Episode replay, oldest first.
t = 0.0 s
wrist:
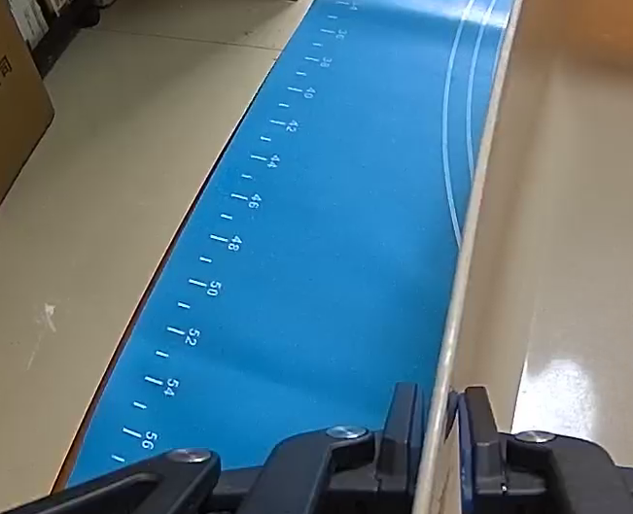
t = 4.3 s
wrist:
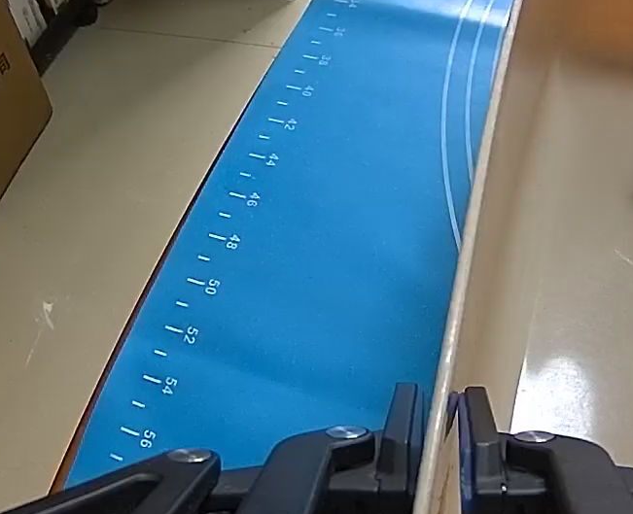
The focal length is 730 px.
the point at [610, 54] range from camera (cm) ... 28.6
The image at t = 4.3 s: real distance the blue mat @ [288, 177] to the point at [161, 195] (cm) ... 58.6
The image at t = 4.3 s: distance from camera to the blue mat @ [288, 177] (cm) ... 27.6
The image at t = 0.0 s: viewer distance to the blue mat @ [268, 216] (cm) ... 26.8
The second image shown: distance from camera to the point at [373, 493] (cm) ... 10.0
